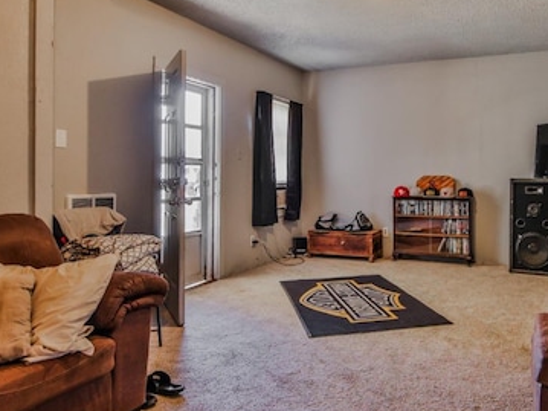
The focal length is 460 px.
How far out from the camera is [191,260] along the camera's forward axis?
4.72 m

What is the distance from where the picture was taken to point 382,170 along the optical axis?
5838mm

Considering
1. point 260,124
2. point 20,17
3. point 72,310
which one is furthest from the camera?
point 260,124

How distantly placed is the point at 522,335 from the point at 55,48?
143 inches

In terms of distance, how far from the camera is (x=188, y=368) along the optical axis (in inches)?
107

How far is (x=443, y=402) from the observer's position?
2145 mm

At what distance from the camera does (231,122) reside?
4938 mm

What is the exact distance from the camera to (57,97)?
3261 mm

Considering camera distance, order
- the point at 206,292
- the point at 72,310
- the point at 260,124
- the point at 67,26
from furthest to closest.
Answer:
1. the point at 260,124
2. the point at 206,292
3. the point at 67,26
4. the point at 72,310

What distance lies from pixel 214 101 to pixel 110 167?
58.4 inches

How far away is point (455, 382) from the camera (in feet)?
7.63

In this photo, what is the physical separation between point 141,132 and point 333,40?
2273mm

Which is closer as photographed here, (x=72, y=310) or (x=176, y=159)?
(x=72, y=310)

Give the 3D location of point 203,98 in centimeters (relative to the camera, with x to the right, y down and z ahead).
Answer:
(-69, -110, 476)

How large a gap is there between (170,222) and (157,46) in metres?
1.51

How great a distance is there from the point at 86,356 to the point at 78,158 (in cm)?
184

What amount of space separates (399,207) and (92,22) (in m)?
3.80

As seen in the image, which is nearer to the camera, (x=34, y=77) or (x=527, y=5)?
(x=34, y=77)

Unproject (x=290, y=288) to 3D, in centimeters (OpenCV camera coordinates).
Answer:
(19, 76, 439)

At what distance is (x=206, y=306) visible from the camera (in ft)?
12.9

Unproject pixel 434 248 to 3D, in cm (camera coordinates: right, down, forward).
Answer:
(199, 52, 545)

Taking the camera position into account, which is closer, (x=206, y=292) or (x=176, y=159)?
(x=176, y=159)

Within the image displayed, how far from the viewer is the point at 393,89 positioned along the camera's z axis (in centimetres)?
570
